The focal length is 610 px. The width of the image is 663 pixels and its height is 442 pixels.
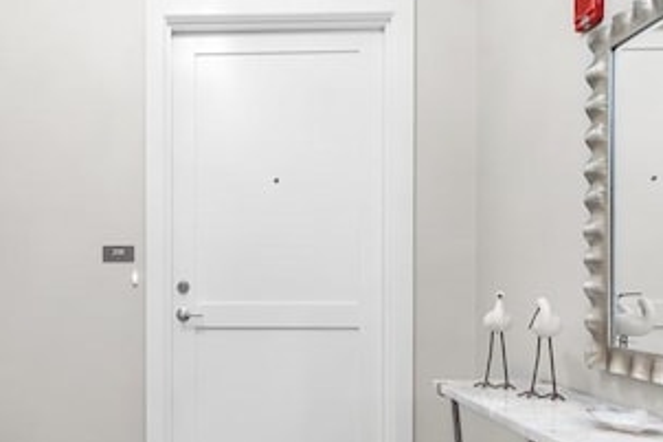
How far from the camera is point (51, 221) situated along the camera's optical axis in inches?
99.5

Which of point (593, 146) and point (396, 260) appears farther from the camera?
point (396, 260)

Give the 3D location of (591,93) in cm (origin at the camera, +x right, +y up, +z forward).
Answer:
(74, 36, 208)

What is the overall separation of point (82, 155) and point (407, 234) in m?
1.46

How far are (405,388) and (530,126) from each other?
1147mm

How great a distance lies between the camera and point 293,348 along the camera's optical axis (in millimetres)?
2722

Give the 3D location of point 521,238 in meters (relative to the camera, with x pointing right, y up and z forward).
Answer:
(0.67, -0.08, 2.45)

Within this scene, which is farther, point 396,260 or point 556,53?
point 396,260

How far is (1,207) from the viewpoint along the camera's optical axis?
2.50 metres

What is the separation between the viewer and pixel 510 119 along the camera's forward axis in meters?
2.58

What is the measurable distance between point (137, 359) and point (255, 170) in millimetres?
999

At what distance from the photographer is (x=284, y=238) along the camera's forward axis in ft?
9.03

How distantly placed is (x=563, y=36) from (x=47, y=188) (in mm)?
2045

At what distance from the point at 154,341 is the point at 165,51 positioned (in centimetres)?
128

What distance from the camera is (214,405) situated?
104 inches

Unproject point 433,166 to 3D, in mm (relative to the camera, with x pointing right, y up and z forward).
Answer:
(409, 220, 2822)

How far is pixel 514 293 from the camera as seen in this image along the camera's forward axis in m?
2.48

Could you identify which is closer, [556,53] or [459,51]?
[556,53]

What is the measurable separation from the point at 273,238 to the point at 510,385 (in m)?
1.14

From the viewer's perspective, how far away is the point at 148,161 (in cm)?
260

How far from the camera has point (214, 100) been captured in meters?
2.77
